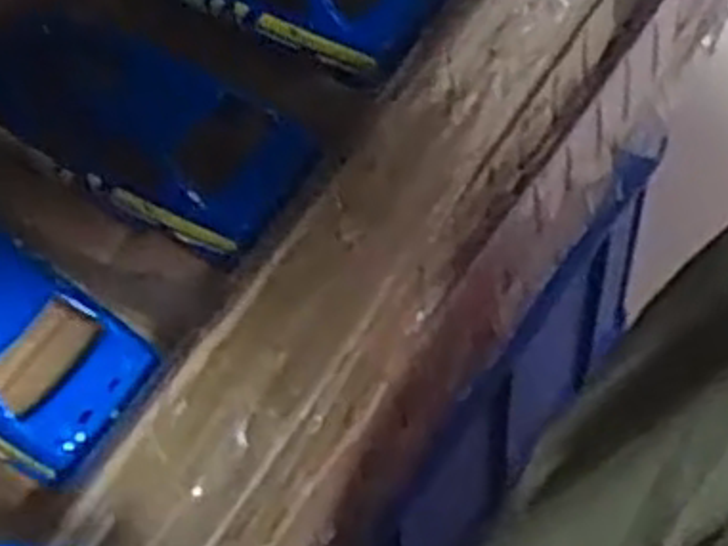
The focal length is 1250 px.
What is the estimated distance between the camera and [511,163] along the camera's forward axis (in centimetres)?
55.7

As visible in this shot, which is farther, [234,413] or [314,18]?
[314,18]

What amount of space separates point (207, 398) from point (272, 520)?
0.541 feet

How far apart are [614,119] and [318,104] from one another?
29.7 cm

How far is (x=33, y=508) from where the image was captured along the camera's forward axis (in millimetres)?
357

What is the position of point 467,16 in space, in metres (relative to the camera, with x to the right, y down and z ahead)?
(0.032, -0.081, 0.392)

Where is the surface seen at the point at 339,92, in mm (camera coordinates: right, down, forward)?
(-8, -56, 385)

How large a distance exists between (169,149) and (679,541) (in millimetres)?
188

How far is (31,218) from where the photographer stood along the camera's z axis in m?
0.40

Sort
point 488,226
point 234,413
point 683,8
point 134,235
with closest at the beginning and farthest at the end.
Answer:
point 234,413 → point 134,235 → point 488,226 → point 683,8

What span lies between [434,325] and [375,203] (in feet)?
0.61

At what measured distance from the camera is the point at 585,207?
0.66 meters

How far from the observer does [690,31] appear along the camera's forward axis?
69.6cm

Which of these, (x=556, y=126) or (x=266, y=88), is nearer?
(x=266, y=88)

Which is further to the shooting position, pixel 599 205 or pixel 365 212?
pixel 599 205

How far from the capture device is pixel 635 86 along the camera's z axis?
65.6 centimetres

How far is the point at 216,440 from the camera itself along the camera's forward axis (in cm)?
36.5

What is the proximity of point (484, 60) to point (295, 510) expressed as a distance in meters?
0.21

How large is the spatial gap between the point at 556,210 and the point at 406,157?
0.26 metres

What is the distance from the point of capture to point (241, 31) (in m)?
0.42

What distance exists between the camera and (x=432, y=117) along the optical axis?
1.322 ft

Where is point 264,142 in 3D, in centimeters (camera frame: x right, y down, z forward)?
(-3.1, -4.0, 38.5)

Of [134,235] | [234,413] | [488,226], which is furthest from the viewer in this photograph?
[488,226]
